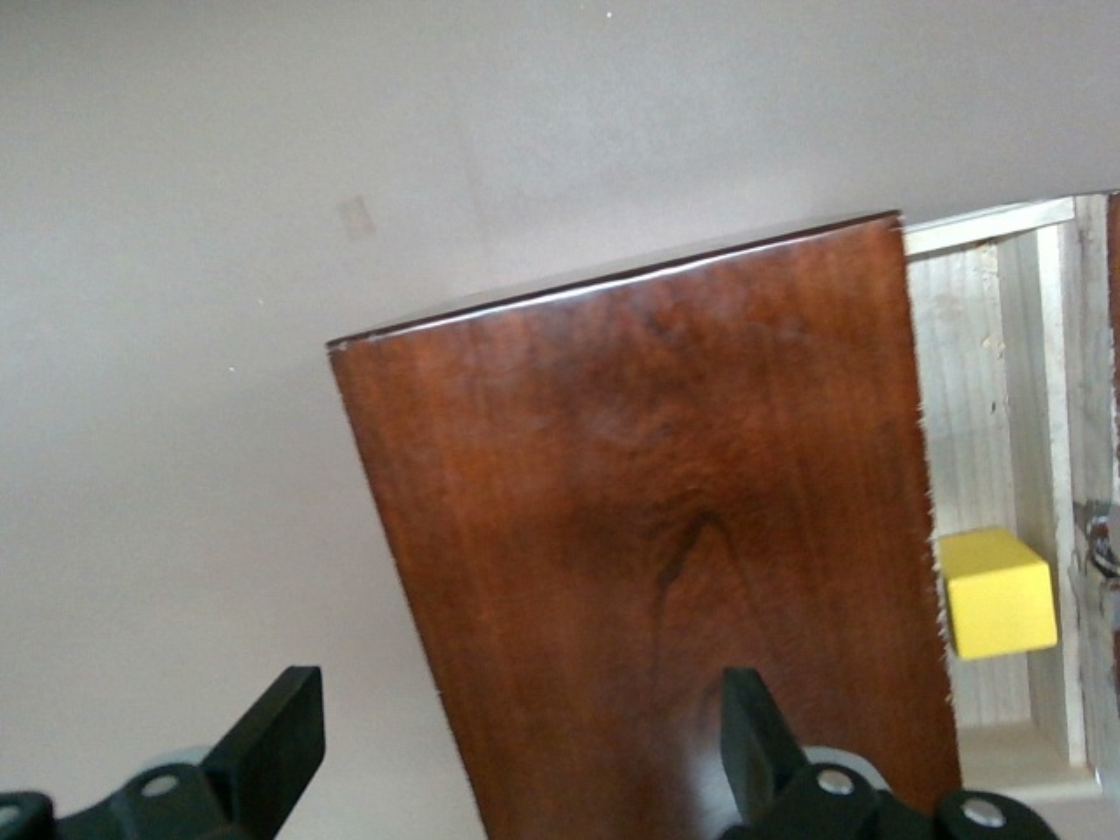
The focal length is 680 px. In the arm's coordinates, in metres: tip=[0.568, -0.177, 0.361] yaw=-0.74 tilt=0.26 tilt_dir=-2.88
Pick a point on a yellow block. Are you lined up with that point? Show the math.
Yellow block: pixel (998, 581)
Going straight down, the gripper lands at: (590, 460)
Gap right in the image ≈ 0.202 m
Gap up in the image ≈ -0.073 m
Image right, in the arm's axes = (cos(yaw), sin(yaw)) = (cos(-0.74), sin(-0.74)) = (0.738, -0.674)
Image up, in the arm's axes = (-sin(yaw), cos(yaw)) = (0.674, 0.738)
Move = gap right × image right + gap up × image up = 0.202 × (0.738, -0.674) + (-0.073) × (0.674, 0.738) = (0.100, -0.190) m
Target = tip + move = (0.568, -0.177) + (0.100, -0.190) = (0.668, -0.367) m
Distance to move = √(0.100² + (-0.190)²) = 0.215 m
Lined up (within 0.02 m)? 0.215 ≥ 0.02, so no
